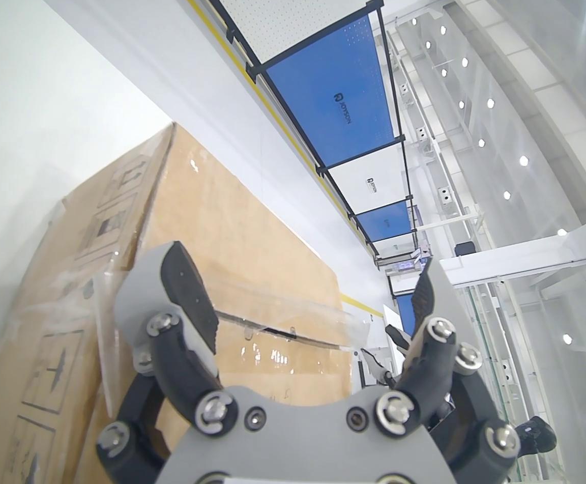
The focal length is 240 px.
Q1. What's nearer the camera in this picture, the box at (241,264) or pixel (281,66)? It may not be in the frame, in which case answer 'None'.
A1. box at (241,264)

Q2. Depth of pixel (48,399) from the viewer (cm)?
A2. 10

Q3. Verify: pixel (317,240) has smaller depth from the camera than pixel (336,72).
A3. no

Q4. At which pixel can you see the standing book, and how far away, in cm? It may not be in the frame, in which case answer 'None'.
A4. None

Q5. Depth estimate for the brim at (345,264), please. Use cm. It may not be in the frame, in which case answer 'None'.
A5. None

